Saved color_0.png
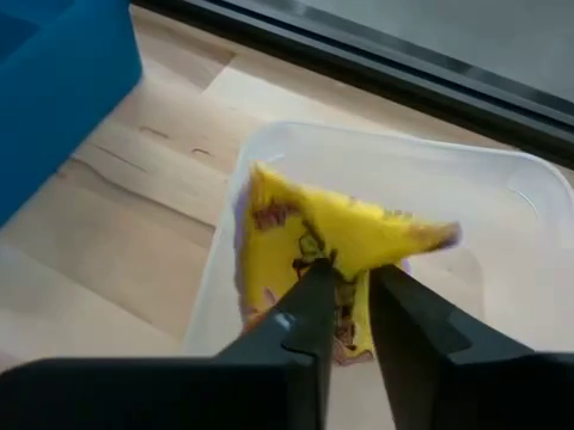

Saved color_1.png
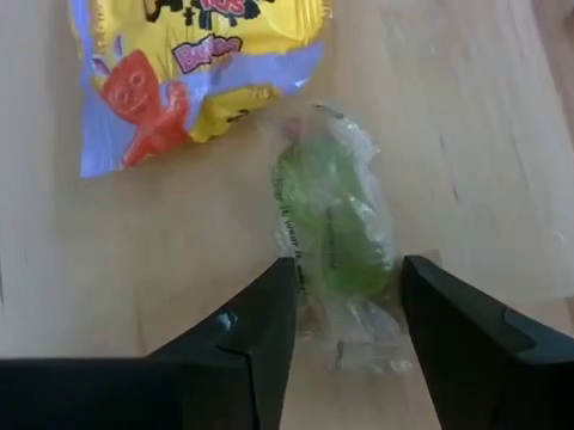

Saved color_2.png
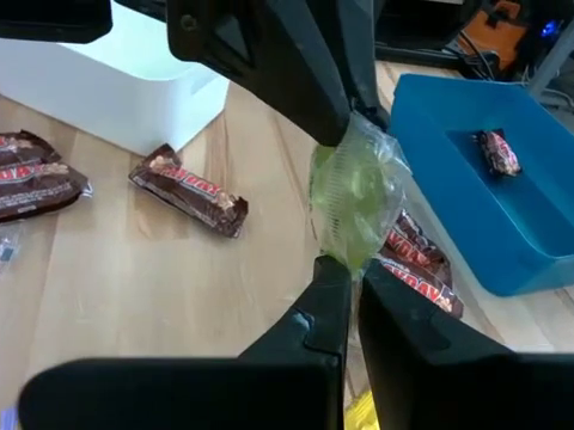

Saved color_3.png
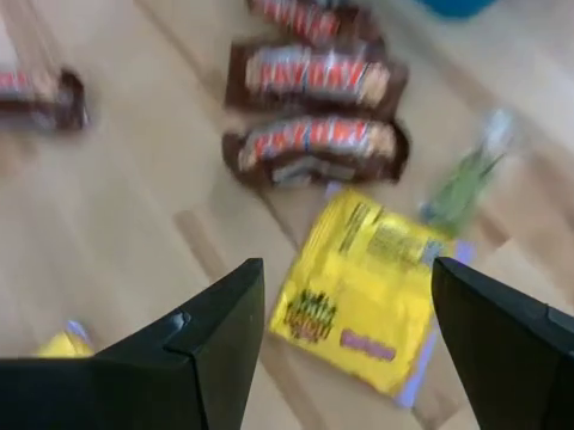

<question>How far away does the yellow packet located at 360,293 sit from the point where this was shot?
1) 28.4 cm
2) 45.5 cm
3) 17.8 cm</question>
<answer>3) 17.8 cm</answer>
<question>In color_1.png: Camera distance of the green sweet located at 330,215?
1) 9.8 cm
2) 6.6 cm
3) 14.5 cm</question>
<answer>1) 9.8 cm</answer>
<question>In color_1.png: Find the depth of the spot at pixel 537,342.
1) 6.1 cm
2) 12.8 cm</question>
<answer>1) 6.1 cm</answer>
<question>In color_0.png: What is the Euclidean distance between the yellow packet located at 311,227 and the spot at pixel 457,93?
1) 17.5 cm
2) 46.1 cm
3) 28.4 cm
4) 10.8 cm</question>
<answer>1) 17.5 cm</answer>
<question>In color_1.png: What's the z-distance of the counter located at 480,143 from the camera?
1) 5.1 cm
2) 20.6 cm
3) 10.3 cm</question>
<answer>3) 10.3 cm</answer>
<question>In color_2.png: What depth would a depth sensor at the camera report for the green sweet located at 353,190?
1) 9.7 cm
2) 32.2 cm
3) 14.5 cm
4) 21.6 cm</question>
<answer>1) 9.7 cm</answer>
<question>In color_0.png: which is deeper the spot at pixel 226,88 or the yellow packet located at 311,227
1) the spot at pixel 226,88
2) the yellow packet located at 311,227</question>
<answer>1) the spot at pixel 226,88</answer>
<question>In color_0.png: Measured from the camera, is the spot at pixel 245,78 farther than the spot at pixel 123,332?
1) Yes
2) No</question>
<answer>1) Yes</answer>
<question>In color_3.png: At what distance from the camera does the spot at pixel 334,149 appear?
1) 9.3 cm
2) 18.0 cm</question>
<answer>2) 18.0 cm</answer>
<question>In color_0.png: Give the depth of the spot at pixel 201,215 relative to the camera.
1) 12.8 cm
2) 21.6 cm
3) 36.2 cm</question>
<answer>2) 21.6 cm</answer>
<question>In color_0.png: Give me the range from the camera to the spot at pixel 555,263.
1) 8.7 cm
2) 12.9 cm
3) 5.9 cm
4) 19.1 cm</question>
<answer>4) 19.1 cm</answer>
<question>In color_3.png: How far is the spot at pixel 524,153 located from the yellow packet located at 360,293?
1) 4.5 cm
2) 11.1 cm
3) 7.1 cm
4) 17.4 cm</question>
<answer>2) 11.1 cm</answer>
